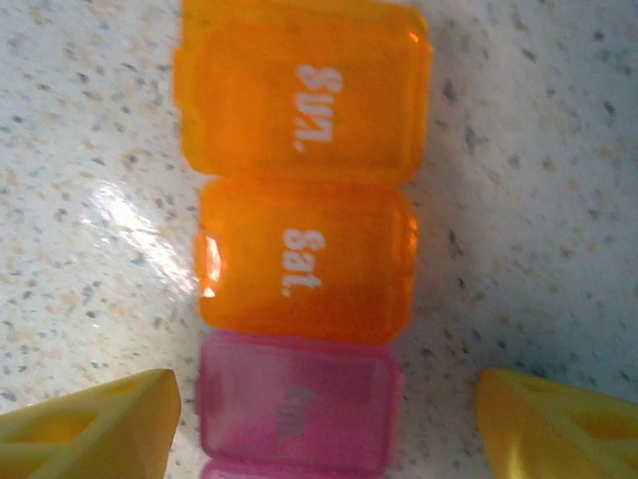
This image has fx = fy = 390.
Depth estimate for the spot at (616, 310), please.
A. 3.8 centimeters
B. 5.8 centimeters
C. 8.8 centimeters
C

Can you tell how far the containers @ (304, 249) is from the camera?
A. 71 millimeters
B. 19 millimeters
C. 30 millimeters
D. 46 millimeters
A

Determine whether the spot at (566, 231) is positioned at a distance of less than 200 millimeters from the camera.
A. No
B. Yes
B

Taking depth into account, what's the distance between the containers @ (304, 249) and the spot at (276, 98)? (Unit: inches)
1.1 inches

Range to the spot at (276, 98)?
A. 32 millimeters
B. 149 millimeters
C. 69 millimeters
C

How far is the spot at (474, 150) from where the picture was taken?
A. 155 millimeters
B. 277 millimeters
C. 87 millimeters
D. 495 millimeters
C

